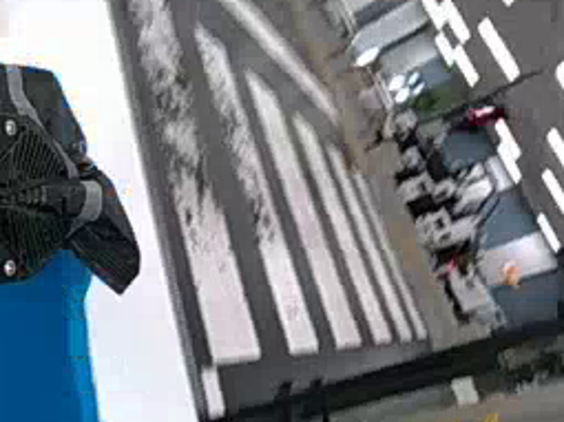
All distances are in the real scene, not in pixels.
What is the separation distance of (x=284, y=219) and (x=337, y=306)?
0.75m

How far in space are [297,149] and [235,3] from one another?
5.187 feet

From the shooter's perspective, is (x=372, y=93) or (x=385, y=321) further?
(x=372, y=93)

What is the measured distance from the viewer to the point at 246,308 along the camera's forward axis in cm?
226.3

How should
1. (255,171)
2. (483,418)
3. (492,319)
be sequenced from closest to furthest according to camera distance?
1. (483,418)
2. (255,171)
3. (492,319)

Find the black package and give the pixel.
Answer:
[58, 107]

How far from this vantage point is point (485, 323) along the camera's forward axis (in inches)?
281.16

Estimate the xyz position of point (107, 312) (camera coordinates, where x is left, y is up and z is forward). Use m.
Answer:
(0.141, -0.082, 0.375)

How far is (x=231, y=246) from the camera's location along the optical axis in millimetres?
2385

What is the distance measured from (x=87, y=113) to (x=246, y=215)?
89.14 inches

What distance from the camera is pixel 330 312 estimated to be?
3290 mm

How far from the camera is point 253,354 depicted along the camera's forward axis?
2.14m

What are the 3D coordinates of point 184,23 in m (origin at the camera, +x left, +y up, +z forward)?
(0.650, 1.251, 3.090)

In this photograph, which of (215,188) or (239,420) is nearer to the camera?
(239,420)

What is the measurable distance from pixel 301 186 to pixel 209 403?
7.997ft

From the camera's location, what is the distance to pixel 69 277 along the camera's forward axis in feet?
0.86

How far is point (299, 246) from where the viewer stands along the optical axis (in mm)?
3305

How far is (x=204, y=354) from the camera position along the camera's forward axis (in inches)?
70.87
